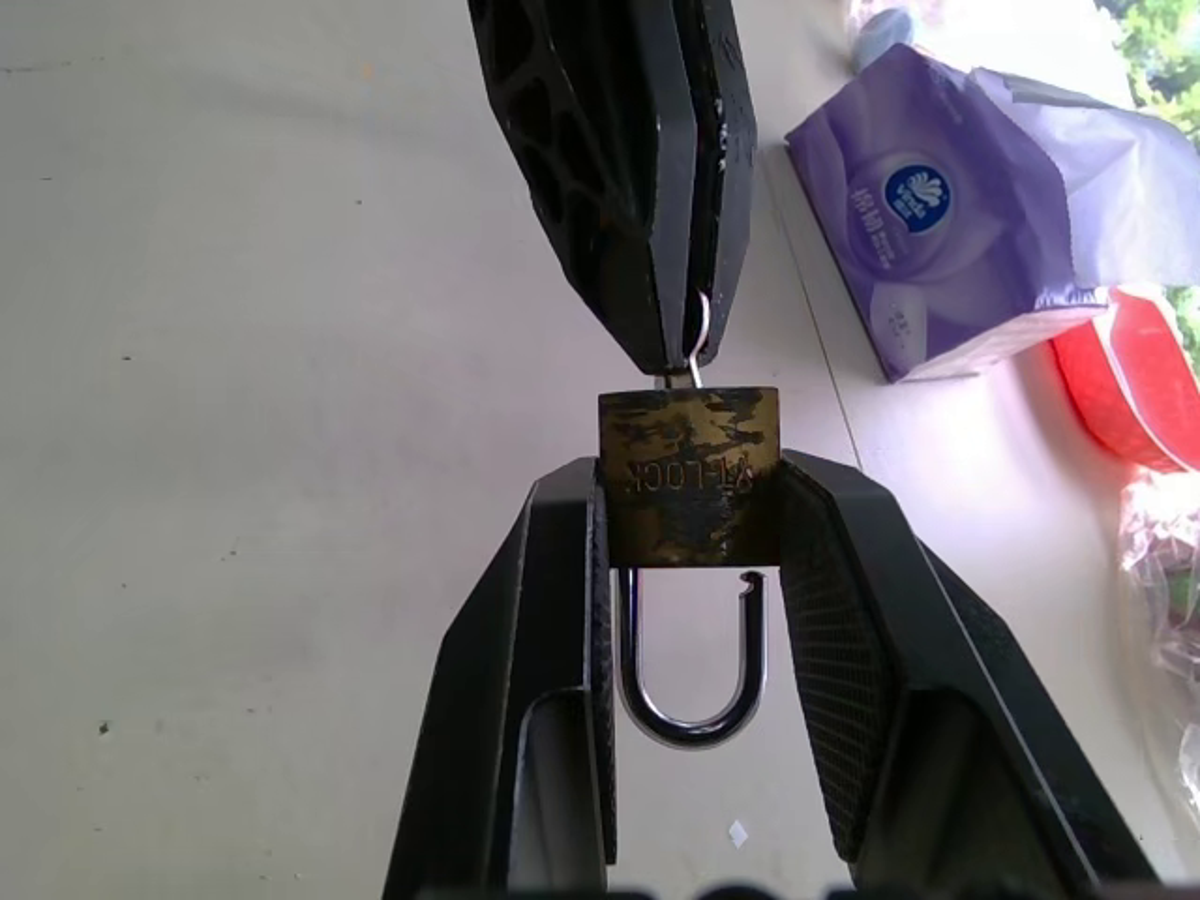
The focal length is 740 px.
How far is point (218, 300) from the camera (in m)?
0.157
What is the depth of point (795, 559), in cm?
8.5
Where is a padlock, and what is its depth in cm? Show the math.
Position in the image: (689, 454)
Opposite edges: (688, 388), (693, 564)
Span in pixels = √((693 - 688)² + (564 - 388)²) = 176 px
Physical span ≈ 2.2 cm
Distance from the camera = focal length · physical span / span in pixels = 740 · 2.2 / 176 = 9.3 cm
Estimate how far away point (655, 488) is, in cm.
9.3
